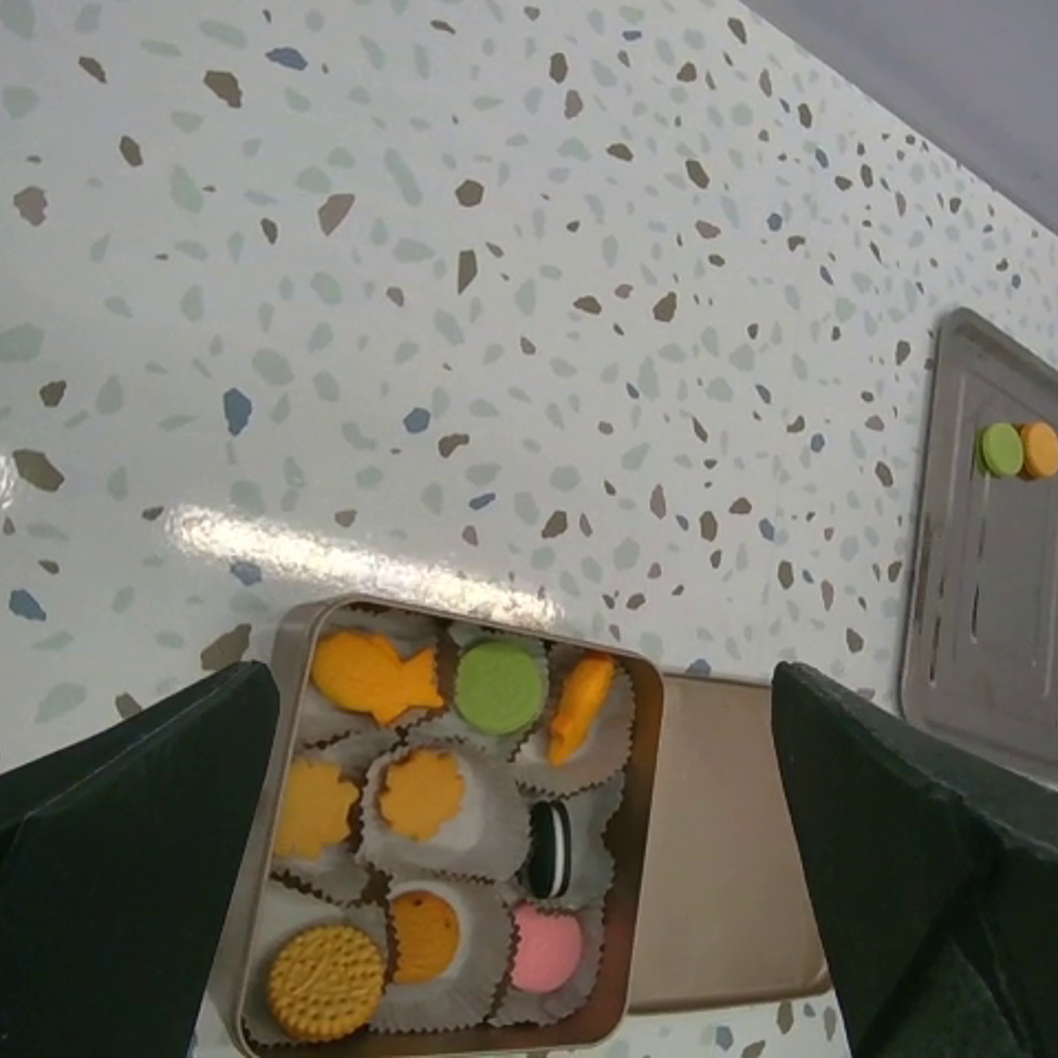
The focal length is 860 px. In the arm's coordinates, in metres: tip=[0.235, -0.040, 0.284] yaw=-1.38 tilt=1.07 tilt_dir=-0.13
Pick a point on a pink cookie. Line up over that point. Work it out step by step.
Pink cookie: pixel (549, 937)
Where the gripper would land: (232, 666)
Error right in the image ≈ 0.152 m
Error up in the image ≈ -0.133 m
Image right, in the arm's axes = (cos(yaw), sin(yaw)) = (cos(-1.38), sin(-1.38)) = (0.190, -0.982)
Image up, in the arm's axes = (-sin(yaw), cos(yaw)) = (0.982, 0.190)
Move = error right × image right + error up × image up = 0.152 × (0.190, -0.982) + (-0.133) × (0.982, 0.190) = (-0.102, -0.175) m
New position = tip + move = (0.235, -0.040) + (-0.102, -0.175) = (0.133, -0.215) m
Distance to move = √((-0.102)² + (-0.175)²) = 0.203 m
Lined up already (within 0.02 m)? 0.203 ≥ 0.02, so no
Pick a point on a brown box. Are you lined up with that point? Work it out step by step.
Brown box: pixel (713, 926)
Where the gripper would land: (232, 666)
Error right in the image ≈ 0.276 m
Error up in the image ≈ -0.152 m
Image right, in the arm's axes = (cos(yaw), sin(yaw)) = (cos(-1.38), sin(-1.38)) = (0.190, -0.982)
Image up, in the arm's axes = (-sin(yaw), cos(yaw)) = (0.982, 0.190)
Move = error right × image right + error up × image up = 0.276 × (0.190, -0.982) + (-0.152) × (0.982, 0.190) = (-0.097, -0.300) m
New position = tip + move = (0.235, -0.040) + (-0.097, -0.300) = (0.138, -0.340) m
Distance to move = √((-0.097)² + (-0.300)²) = 0.315 m
Lined up (within 0.02 m)? 0.315 ≥ 0.02, so no
